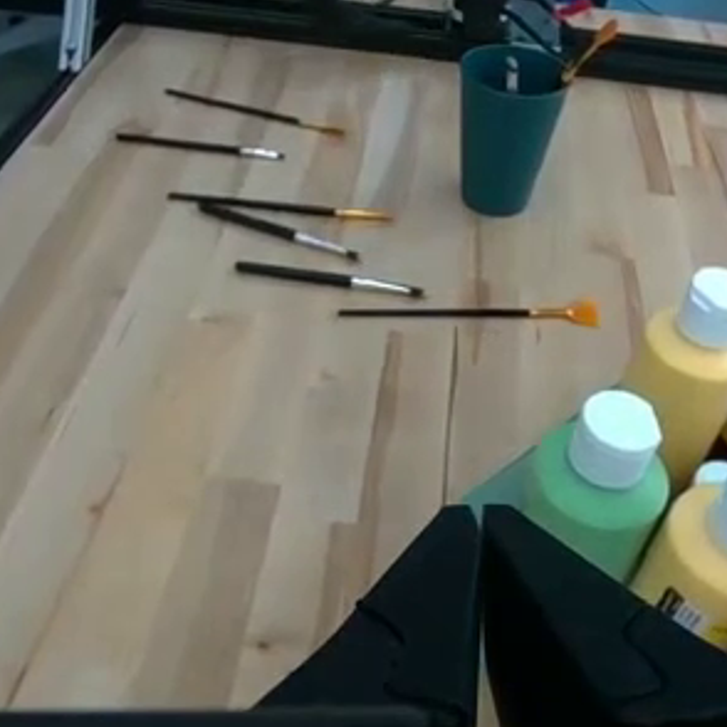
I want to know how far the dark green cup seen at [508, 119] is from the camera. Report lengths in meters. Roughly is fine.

About 0.56 meters from the camera.

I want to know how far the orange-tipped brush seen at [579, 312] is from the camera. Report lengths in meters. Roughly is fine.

About 0.56 meters from the camera.

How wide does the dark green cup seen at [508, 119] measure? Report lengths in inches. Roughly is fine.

The dark green cup seen at [508, 119]: about 3 inches.

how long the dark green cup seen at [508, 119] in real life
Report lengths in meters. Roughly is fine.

It's about 0.12 meters long.

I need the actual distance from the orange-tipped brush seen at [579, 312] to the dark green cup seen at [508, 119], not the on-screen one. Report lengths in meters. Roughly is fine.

They're about 0.14 meters apart.

